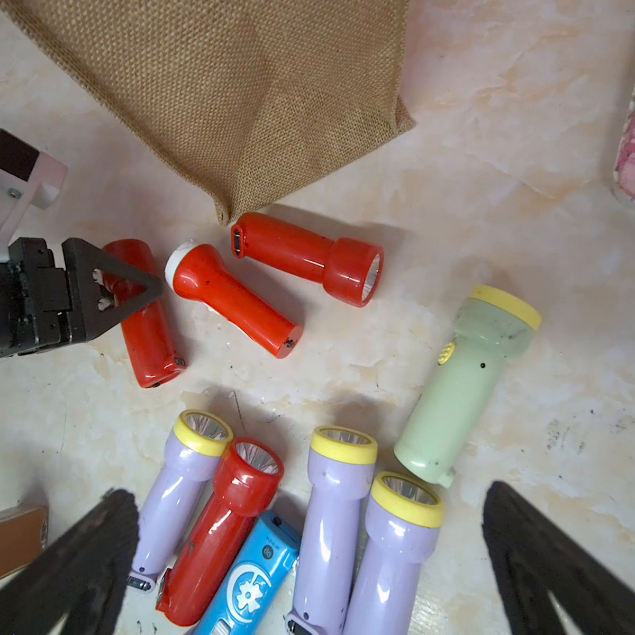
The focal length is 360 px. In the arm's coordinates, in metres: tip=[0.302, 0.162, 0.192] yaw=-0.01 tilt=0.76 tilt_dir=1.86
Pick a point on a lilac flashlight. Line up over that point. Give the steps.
Lilac flashlight: at (342, 457)
Where the gripper would land: (373, 448)
Offset right in the picture ~ -0.019 m
Offset up in the picture ~ -0.005 m
Picture right, in the arm's axes = (cos(yaw), sin(yaw)) = (cos(-0.01), sin(-0.01)) = (1.000, -0.010)
Picture up, in the arm's axes = (-sin(yaw), cos(yaw)) = (0.010, 1.000)
Move = offset right * picture right + offset up * picture up = -0.019 * (1.000, -0.010) + (-0.005) * (0.010, 1.000) = (-0.019, -0.005) m
New position = tip + move = (0.302, 0.162) + (-0.019, -0.005) = (0.283, 0.157) m
Length of the move = sqrt((-0.019)**2 + (-0.005)**2) = 0.01965 m
Already lined up (within 0.02 m)? 0.01965 < 0.02, so yes
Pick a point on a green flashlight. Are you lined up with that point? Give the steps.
Green flashlight: at (497, 323)
Where the gripper would land: (373, 448)
Offset right in the picture ~ 0.080 m
Offset up in the picture ~ 0.073 m
Picture right, in the arm's axes = (cos(yaw), sin(yaw)) = (cos(-0.01), sin(-0.01)) = (1.000, -0.010)
Picture up, in the arm's axes = (-sin(yaw), cos(yaw)) = (0.010, 1.000)
Move = offset right * picture right + offset up * picture up = 0.080 * (1.000, -0.010) + 0.073 * (0.010, 1.000) = (0.081, 0.072) m
New position = tip + move = (0.302, 0.162) + (0.081, 0.072) = (0.383, 0.234) m
Length of the move = sqrt(0.081**2 + 0.072**2) = 0.108 m
Lined up (within 0.02 m)? 0.108 >= 0.02, so no
